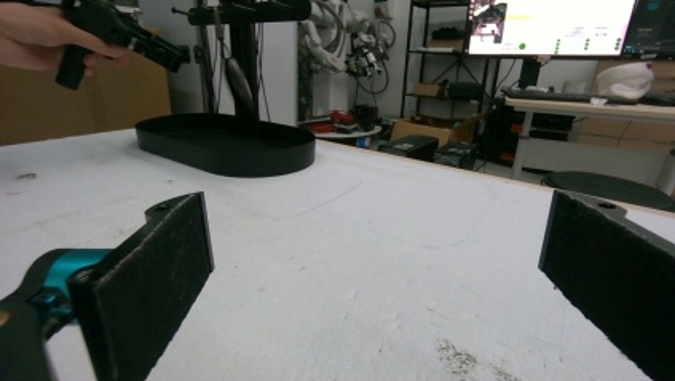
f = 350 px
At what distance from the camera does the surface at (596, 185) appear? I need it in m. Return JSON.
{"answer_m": 0.99}

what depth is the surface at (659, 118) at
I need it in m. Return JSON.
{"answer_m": 1.11}

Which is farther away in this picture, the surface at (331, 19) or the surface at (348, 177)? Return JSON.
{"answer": "surface at (331, 19)"}

